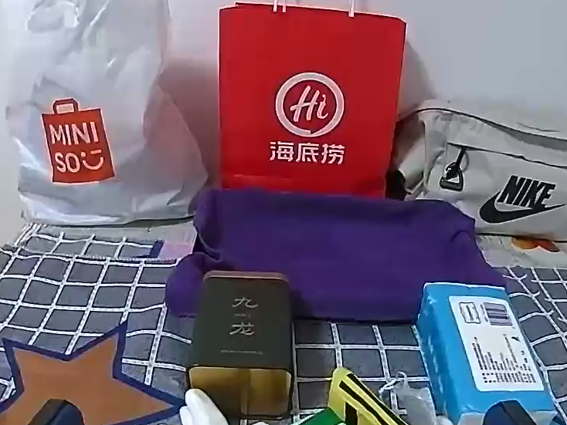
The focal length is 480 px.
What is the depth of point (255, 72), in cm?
54.7
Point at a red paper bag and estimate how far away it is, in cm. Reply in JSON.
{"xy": [307, 79], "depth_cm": 55.1}
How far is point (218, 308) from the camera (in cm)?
39.2
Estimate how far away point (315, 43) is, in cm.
52.6
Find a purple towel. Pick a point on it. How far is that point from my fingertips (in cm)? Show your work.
Where the fingertips would meet: pixel (283, 392), depth ≈ 13.1 cm
Purple towel: pixel (358, 260), depth ≈ 56.5 cm
Forward = object depth − fingertip depth = 56.5 − 13.1 = 43.4 cm
Right of the fingertips ≈ 8.9 cm
Down from the fingertips ≈ -4.5 cm
Straight-line distance = √(forward² + right² + down²) = √(43.4² + 8.9² + (-4.5)²) = 44.5 cm
